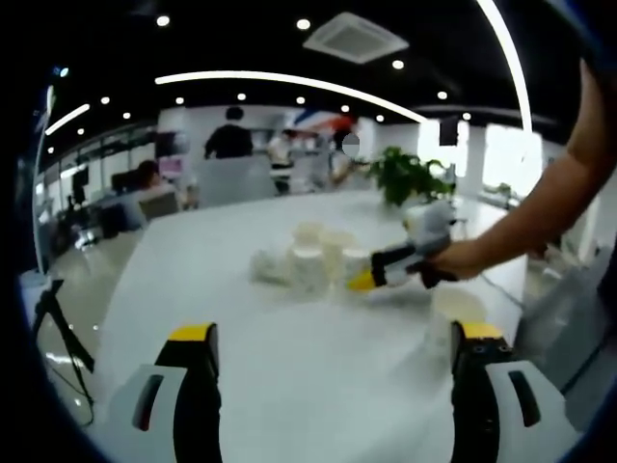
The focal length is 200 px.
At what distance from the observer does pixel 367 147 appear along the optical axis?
553.0 cm

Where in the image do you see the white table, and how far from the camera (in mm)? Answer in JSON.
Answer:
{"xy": [241, 386], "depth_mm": 179}

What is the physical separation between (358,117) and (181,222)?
5.692 m

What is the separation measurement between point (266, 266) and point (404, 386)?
30.4 cm

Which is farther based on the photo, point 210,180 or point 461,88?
point 461,88

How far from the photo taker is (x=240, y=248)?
523 millimetres

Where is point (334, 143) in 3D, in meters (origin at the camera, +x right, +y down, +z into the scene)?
(0.125, -2.456, 4.998)

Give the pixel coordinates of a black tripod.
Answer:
[60, 328]

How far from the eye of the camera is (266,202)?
1.053 m

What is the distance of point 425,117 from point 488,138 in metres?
1.828

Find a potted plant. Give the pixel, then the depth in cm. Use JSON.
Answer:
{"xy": [410, 178], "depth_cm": 75.3}

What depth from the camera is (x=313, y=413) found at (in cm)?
15.8

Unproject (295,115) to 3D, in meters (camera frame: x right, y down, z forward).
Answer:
(-0.849, -3.061, 4.475)

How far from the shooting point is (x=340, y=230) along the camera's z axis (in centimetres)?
68.7

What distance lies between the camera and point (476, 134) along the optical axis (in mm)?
3507

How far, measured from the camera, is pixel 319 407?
16.6cm

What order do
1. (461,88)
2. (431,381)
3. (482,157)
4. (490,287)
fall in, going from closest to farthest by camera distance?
(431,381) → (490,287) → (461,88) → (482,157)

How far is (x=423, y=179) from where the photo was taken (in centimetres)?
75.9

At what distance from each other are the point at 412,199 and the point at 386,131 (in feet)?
17.953

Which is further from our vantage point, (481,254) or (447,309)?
(481,254)
